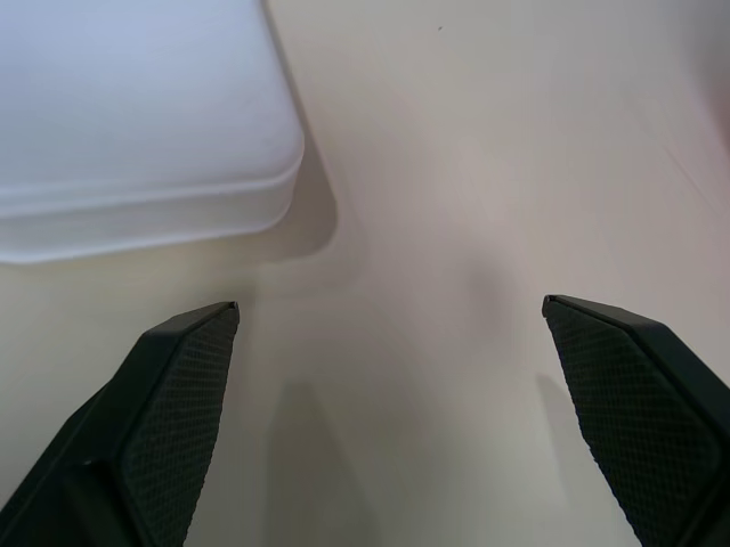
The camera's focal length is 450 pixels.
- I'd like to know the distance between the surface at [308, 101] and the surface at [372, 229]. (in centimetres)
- About 5.4 cm.
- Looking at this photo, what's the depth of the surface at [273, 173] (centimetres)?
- About 10.5 cm.
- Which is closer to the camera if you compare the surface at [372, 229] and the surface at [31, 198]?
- The surface at [31, 198].
